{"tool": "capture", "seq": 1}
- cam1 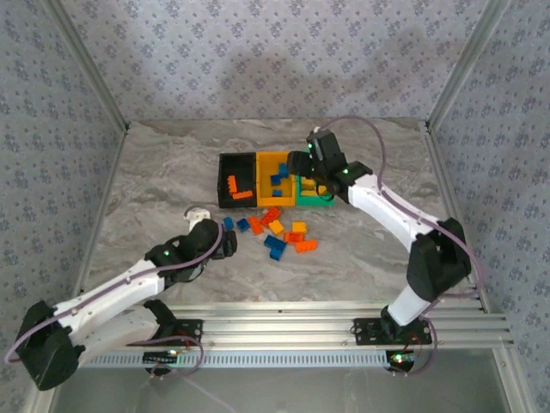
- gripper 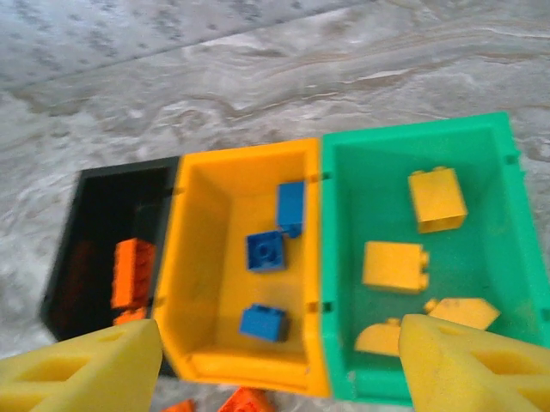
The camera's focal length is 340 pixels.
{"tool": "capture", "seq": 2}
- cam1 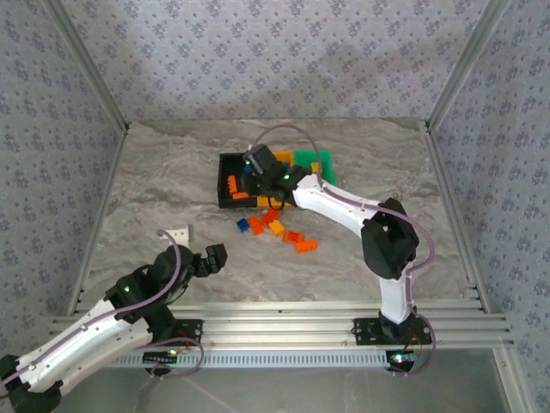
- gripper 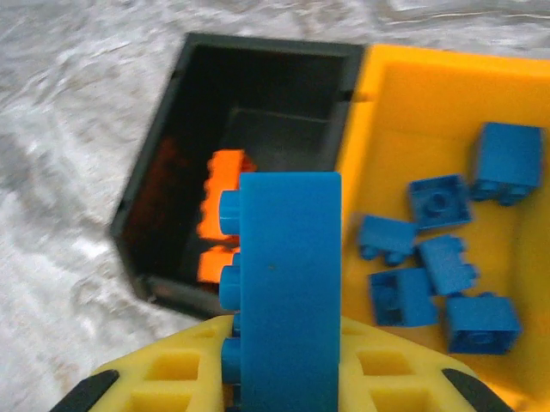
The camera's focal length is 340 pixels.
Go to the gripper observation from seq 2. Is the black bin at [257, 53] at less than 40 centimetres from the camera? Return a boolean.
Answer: true
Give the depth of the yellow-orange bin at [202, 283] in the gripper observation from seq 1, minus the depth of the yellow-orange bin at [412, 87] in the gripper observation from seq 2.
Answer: 9.0 centimetres
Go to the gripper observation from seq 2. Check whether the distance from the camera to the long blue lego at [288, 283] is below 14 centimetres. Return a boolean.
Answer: true
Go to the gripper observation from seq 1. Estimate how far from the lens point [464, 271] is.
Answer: around 25.3 centimetres
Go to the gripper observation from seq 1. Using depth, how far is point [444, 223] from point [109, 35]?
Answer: around 49.3 centimetres
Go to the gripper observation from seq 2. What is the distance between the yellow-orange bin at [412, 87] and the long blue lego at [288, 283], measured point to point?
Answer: around 17.3 centimetres
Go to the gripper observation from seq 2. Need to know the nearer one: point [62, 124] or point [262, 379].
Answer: point [262, 379]
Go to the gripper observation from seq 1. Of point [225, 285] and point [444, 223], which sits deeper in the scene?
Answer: point [225, 285]
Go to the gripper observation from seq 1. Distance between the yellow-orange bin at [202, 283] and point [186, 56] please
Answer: around 33.0 centimetres
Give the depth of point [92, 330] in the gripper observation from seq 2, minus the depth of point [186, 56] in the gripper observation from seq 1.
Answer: -19.6 centimetres
